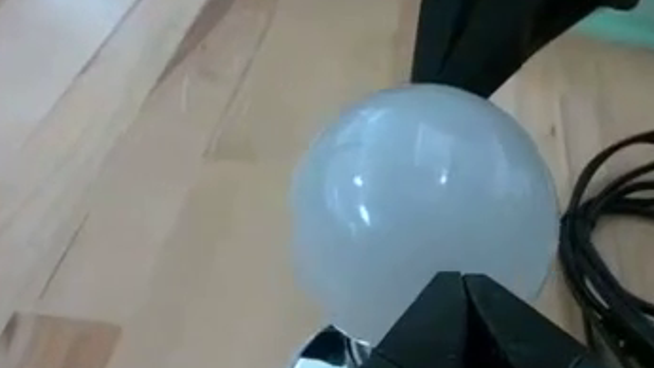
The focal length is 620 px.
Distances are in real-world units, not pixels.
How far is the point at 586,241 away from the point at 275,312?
14.2cm

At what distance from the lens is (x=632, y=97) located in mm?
351

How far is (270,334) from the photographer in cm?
25.3

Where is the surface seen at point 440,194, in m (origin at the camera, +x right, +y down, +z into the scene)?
(0.022, 0.002, 0.115)

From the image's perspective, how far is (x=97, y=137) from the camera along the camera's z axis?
13.26 inches

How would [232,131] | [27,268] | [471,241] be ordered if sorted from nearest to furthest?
[471,241]
[27,268]
[232,131]

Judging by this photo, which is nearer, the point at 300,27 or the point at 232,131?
the point at 232,131

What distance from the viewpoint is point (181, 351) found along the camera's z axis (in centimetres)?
24.9

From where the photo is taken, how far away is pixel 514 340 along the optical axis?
0.246 feet

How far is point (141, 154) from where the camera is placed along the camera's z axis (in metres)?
0.33

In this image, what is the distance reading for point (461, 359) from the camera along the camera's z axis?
0.236 ft

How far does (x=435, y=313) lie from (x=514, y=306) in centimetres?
1.2

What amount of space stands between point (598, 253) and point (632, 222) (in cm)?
3.1

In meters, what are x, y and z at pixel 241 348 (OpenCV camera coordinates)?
(-0.033, 0.065, 0.249)

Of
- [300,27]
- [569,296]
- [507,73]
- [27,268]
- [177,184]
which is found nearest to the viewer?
[507,73]

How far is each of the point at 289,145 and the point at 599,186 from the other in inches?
6.43

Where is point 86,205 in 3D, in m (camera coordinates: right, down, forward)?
(-0.111, 0.010, 0.304)

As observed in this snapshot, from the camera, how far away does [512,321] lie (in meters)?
0.08

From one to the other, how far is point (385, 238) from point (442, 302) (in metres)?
0.03

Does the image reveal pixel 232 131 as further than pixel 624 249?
Yes

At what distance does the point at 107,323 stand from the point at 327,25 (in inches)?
9.25

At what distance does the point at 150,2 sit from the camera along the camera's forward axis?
426 millimetres

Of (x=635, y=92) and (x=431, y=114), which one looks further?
(x=635, y=92)
